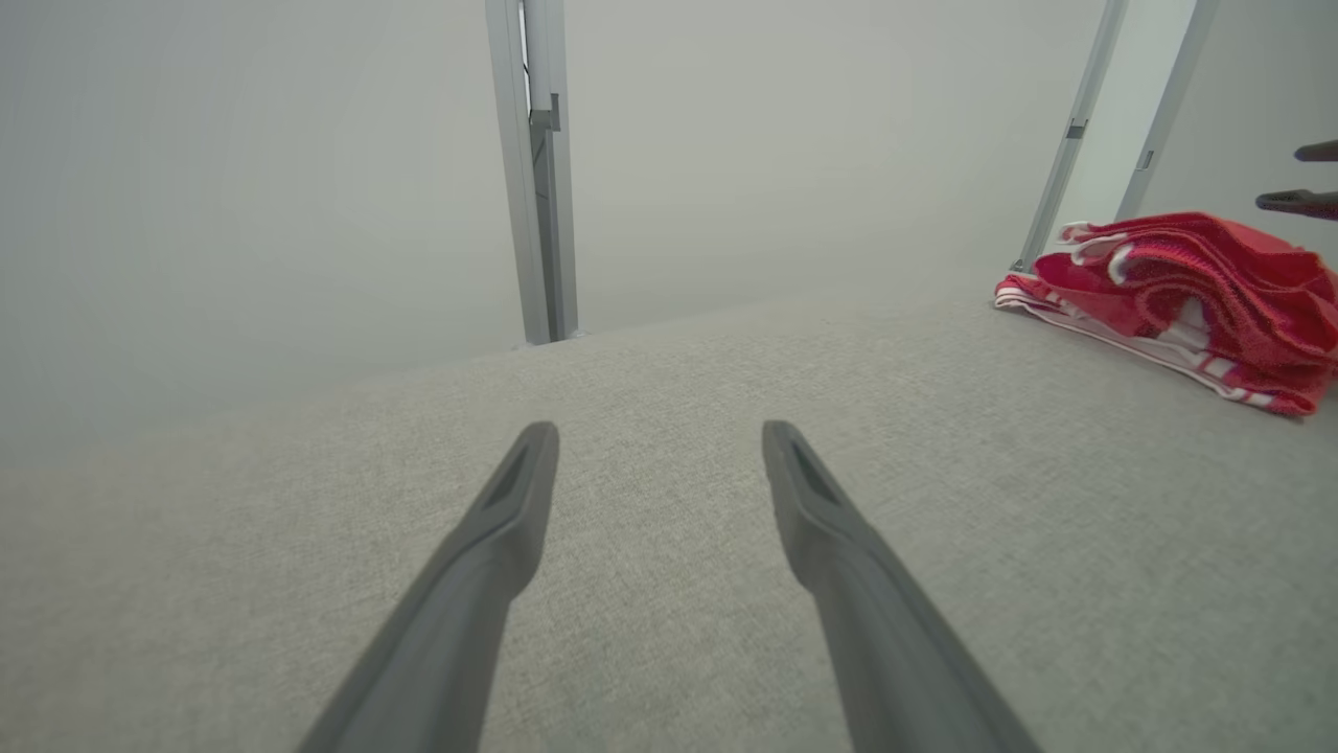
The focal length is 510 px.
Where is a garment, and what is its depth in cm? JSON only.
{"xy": [1181, 293], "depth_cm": 28.2}
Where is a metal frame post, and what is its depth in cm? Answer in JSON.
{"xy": [533, 210], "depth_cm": 56.2}
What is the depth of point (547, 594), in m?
0.15
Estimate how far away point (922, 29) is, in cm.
68.5
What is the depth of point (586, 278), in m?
0.63
